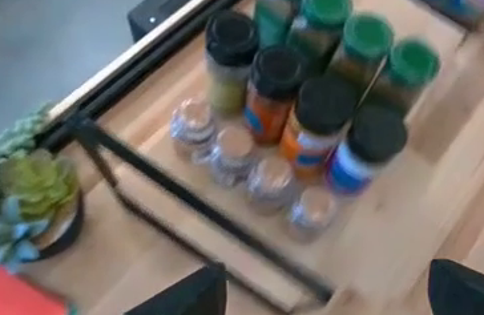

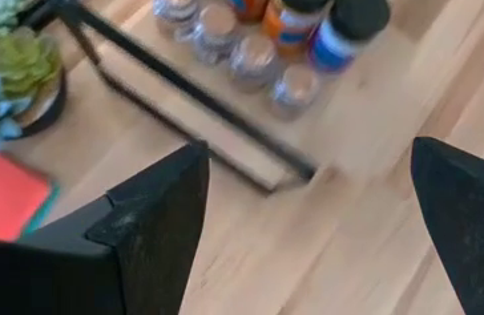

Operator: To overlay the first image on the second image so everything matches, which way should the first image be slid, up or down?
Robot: up
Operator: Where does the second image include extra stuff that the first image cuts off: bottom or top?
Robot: bottom
